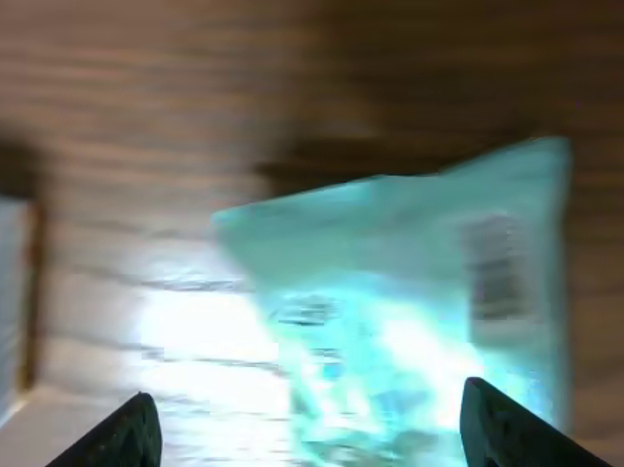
Need the left-right offset of the green packet at x=389, y=334 wrt the fingertips. [cm] No need to be exact.
right: 2 centimeters
Tool tip moves 1.1 centimeters along its heading. Still short of the green packet at x=389, y=334 afterwards? (Y/N)
Y
